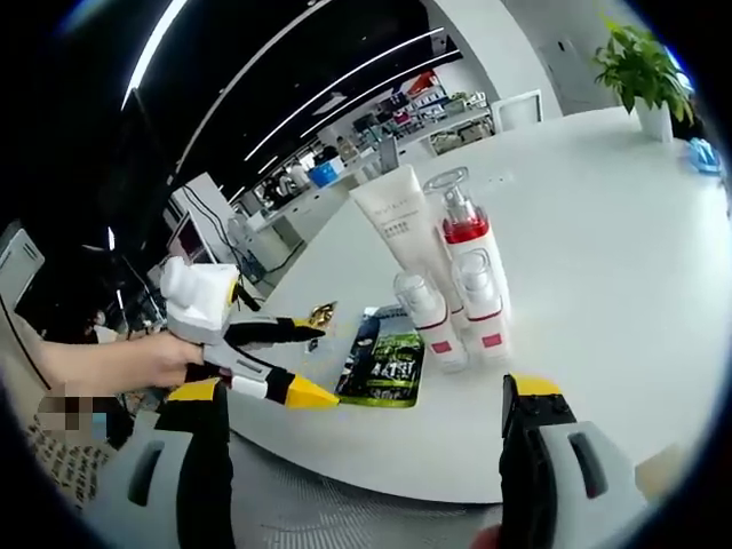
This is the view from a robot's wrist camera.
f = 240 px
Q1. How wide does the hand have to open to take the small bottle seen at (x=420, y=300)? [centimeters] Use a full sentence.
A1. The real-world width of the small bottle seen at (x=420, y=300) is close to 3.0cm.

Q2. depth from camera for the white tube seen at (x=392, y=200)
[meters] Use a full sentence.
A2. The range from the camera to the white tube seen at (x=392, y=200) is 0.190m.

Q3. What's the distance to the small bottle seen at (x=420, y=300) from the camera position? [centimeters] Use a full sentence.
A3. Along the camera's viewing axis, the small bottle seen at (x=420, y=300) is 17.0cm out.

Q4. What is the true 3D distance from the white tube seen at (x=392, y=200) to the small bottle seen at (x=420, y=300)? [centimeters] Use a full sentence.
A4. The 3D distance between the white tube seen at (x=392, y=200) and the small bottle seen at (x=420, y=300) comes to 8.3cm.

